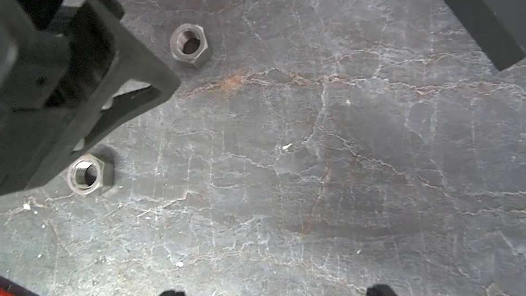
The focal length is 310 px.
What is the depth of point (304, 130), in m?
0.200
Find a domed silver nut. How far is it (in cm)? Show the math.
Location: (191, 50)
Endpoints: (182, 25), (196, 67)
Apparent span = sqrt((196 - 182)^2 + (67 - 25)^2) = 44 px
Actual span: about 2.8 cm
Depth = focal length * actual span / apparent span = 310 * 2.8 / 44 = 19.7 cm
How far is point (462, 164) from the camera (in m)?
0.190
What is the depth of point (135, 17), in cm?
22.1
